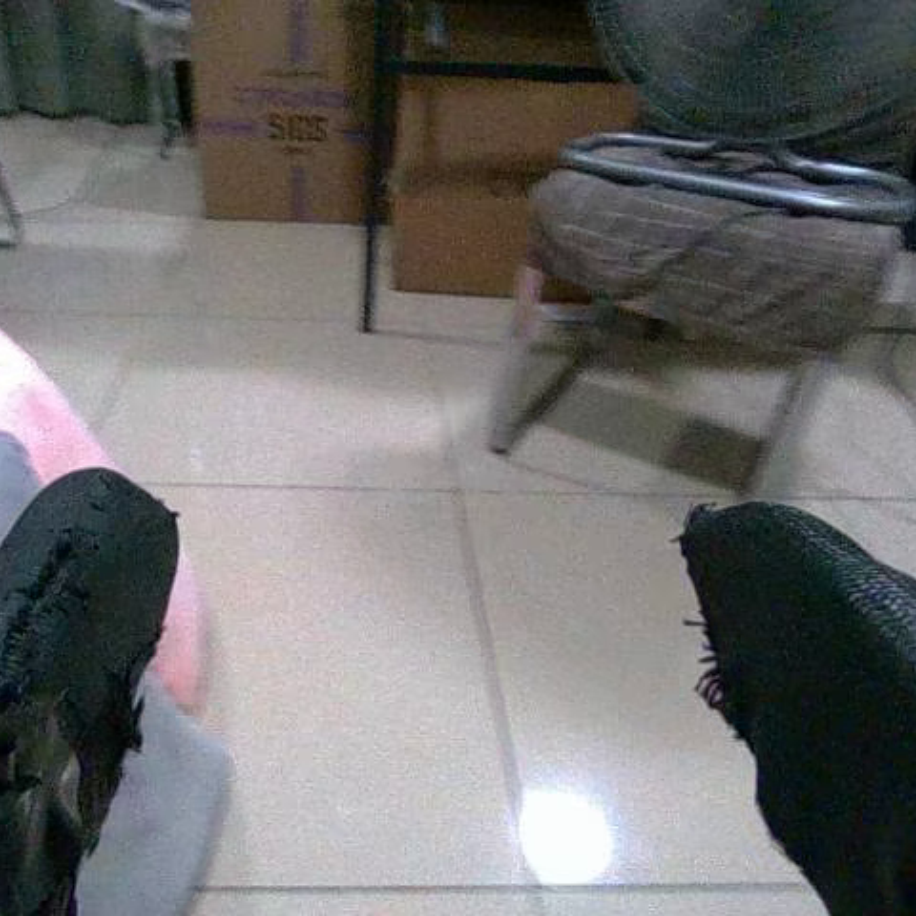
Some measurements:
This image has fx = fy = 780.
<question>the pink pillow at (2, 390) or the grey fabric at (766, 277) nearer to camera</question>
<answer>The pink pillow</answer>
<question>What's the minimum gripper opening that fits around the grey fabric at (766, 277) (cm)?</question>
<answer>14.0 centimetres</answer>
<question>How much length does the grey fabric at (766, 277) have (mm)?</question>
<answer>356 millimetres</answer>
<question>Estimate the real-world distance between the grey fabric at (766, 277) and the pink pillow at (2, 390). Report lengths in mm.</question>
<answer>749 millimetres</answer>
